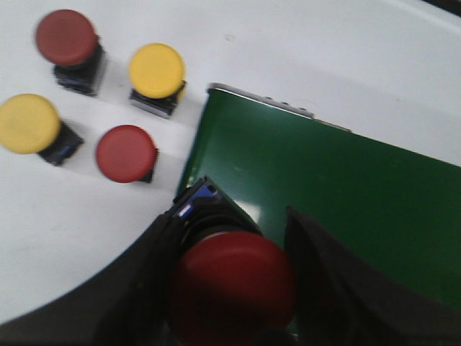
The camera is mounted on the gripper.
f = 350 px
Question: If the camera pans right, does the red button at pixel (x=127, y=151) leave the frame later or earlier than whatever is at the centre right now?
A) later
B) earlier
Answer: B

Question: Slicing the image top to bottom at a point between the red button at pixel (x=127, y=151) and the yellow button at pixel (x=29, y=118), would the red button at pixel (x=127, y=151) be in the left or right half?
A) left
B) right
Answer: B

